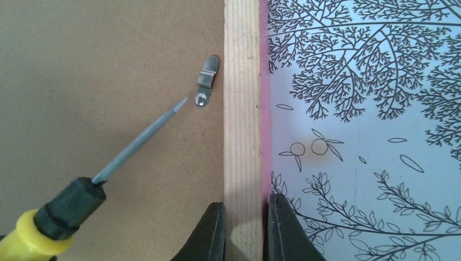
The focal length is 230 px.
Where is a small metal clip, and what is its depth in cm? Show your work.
Location: (209, 70)
Endpoints: (198, 106), (212, 55)
Span in pixels = sqrt((212 - 198)**2 + (106 - 55)**2) = 53 px
Physical span ~ 2.5 cm
Depth = focal length * physical span / span in pixels = 230 * 2.5 / 53 = 10.8 cm
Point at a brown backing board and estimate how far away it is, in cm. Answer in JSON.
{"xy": [103, 58], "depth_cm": 13.1}
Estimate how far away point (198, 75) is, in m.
0.111
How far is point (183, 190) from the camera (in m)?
0.107
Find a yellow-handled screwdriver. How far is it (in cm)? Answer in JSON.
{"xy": [39, 240], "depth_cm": 7.5}
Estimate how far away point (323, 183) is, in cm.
9.6
